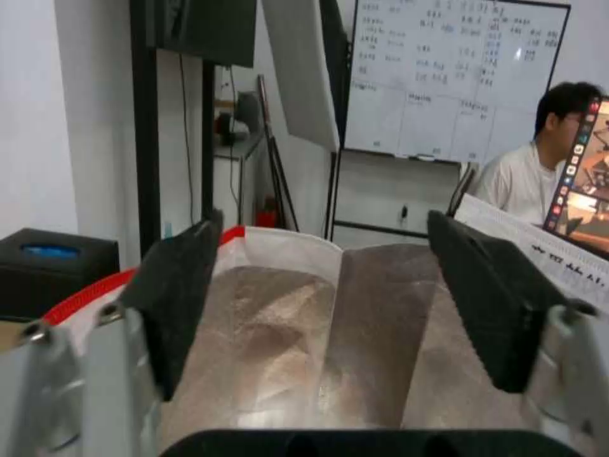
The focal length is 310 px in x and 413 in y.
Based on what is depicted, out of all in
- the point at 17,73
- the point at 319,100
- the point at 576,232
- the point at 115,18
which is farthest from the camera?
the point at 319,100

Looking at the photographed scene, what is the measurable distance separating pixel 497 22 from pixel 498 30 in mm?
43

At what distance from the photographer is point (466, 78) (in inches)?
93.58

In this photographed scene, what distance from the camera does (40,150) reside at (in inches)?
24.49

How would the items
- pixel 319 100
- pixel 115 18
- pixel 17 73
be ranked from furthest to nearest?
1. pixel 319 100
2. pixel 115 18
3. pixel 17 73

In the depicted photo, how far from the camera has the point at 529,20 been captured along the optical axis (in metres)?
2.282

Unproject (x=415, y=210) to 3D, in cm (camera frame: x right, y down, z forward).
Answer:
(101.2, -12.8, 279.9)

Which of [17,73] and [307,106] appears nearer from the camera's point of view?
[17,73]

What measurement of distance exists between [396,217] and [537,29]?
1.489 metres

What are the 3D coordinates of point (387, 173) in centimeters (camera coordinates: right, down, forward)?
(72.9, -36.5, 269.7)

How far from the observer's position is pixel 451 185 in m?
2.732

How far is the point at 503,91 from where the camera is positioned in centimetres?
240.9

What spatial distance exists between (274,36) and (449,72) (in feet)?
4.905

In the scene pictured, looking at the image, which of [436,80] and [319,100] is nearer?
[319,100]

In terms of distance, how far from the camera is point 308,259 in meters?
0.296

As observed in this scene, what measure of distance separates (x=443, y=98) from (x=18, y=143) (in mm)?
2543

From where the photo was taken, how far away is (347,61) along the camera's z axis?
1729mm

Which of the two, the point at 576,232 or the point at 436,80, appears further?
the point at 436,80

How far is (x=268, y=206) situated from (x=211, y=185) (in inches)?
57.94

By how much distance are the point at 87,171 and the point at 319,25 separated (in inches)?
40.95

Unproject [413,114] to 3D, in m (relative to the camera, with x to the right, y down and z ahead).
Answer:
(0.872, -0.686, 2.447)

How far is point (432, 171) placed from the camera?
8.849 ft

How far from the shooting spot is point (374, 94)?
240.8 centimetres
